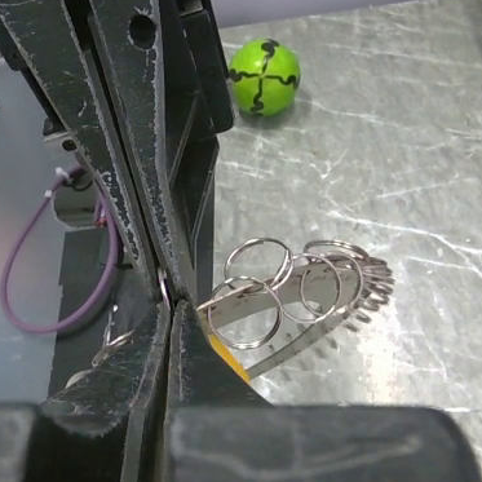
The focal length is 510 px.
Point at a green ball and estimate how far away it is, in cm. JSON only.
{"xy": [265, 78], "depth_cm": 53.3}
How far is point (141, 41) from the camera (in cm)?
14.4
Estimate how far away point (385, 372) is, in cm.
43.5
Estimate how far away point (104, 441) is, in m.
0.043
